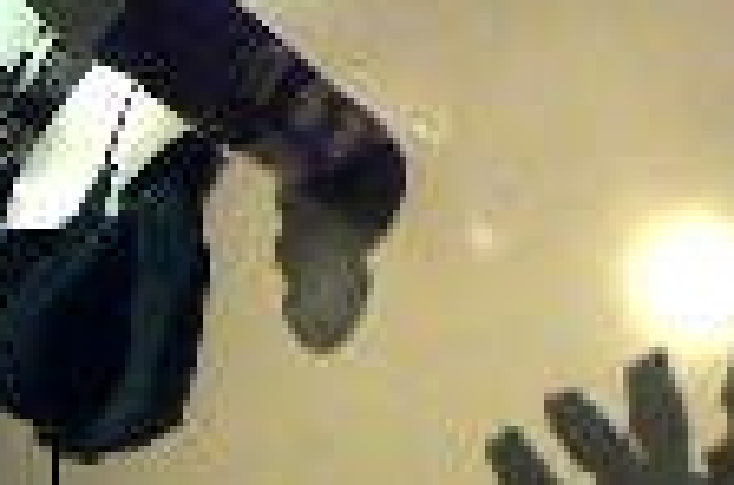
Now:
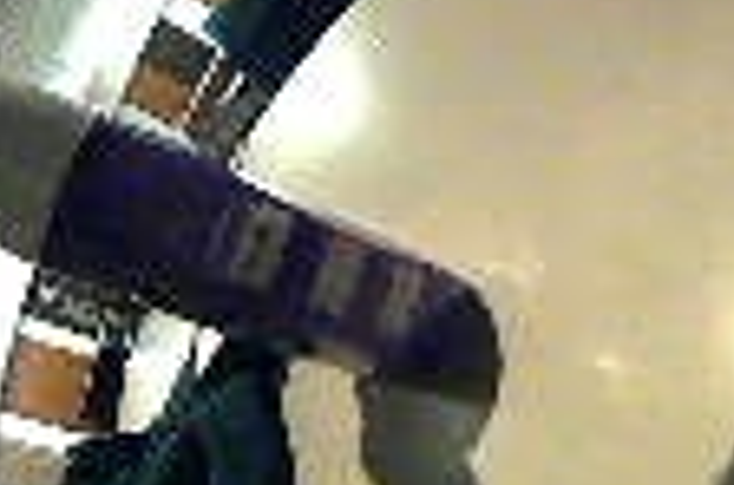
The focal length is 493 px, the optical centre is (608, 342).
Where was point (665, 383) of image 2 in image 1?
[514, 222]
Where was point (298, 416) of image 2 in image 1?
[218, 216]
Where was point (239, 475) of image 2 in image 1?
[162, 258]
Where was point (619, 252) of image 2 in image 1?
[507, 133]
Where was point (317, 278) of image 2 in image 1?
[298, 101]
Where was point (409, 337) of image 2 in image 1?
[339, 165]
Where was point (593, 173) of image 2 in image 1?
[504, 73]
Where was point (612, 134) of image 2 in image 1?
[526, 49]
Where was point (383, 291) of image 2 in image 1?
[337, 121]
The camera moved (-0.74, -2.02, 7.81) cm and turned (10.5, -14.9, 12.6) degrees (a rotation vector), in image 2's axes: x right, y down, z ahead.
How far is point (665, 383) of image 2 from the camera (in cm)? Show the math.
Match in image 1: (514, 222)
Lens distortion: small
Corrected for the turn = (514, 222) rotated by (-10.5, 14.9, -12.6) degrees = (630, 324)
Parallax in y = 324 - 383 = -59 px
Pixels from centre = 324 - 342 = -18 px
Depth = (focal length * move down - pixels from centre * move ahead) / parallax = (493 * (-2.02) - (-18) * 7.81) / (-59) = (-995.86 - (-140.58)) / (-59) = -855.28 / (-59) = 14.5 cm
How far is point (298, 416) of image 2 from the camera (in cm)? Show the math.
Match in image 1: (218, 216)
Lens distortion: too large to triangulate
Depth by eye ~ 26.2 cm
